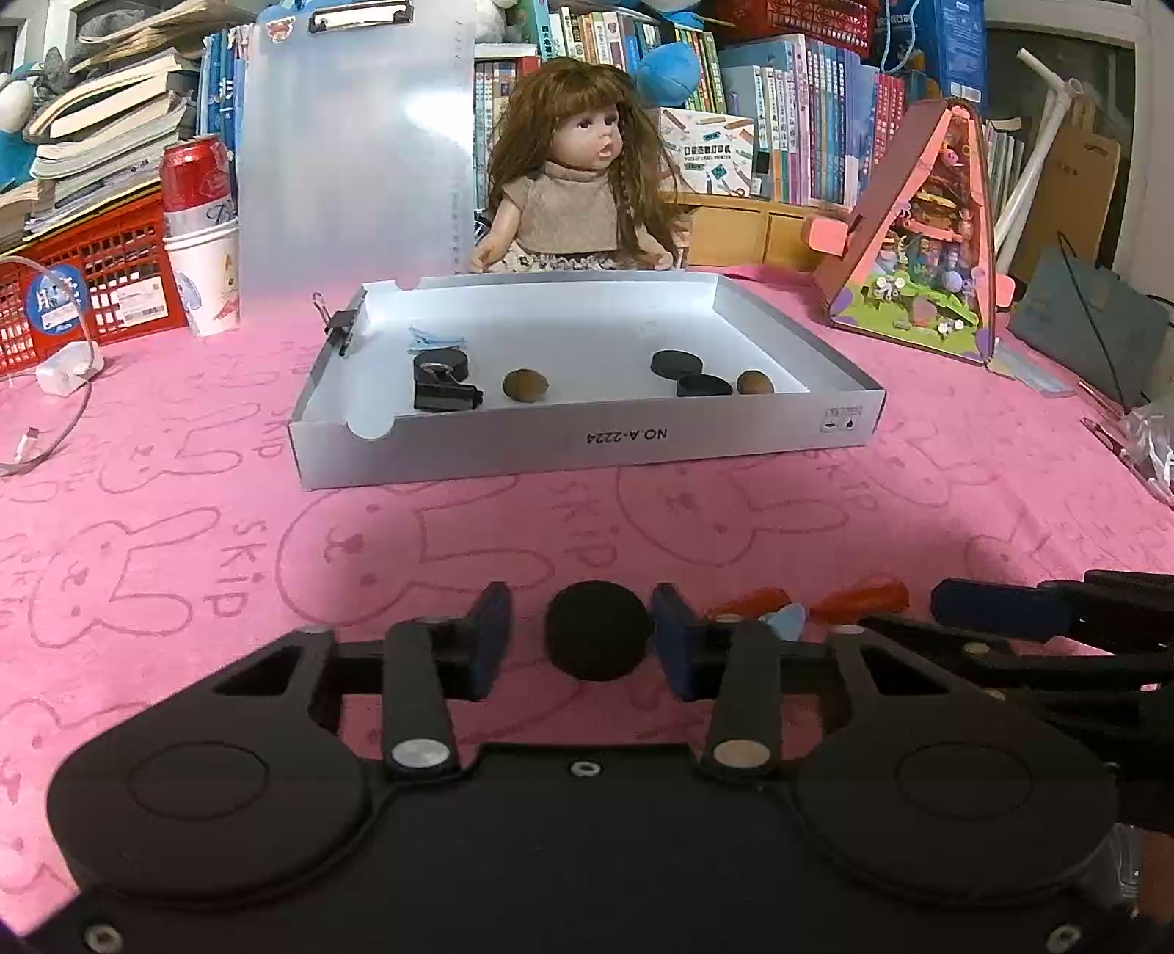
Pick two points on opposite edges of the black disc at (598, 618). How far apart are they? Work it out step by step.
True size: about 3.2 cm
Edges: (598, 580), (598, 682)
Size in the image = 682 - 580 = 102 px
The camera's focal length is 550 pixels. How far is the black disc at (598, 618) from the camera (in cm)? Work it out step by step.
Distance from the camera = focal length * true size / size in the image = 550 * 3.2 / 102 = 17.3 cm
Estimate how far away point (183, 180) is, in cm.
32.1
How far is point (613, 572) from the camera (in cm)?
20.2
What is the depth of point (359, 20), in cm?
35.2
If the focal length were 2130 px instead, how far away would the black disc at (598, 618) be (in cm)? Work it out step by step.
Distance from the camera = focal length * true size / size in the image = 2130 * 3.2 / 102 = 66.8 cm
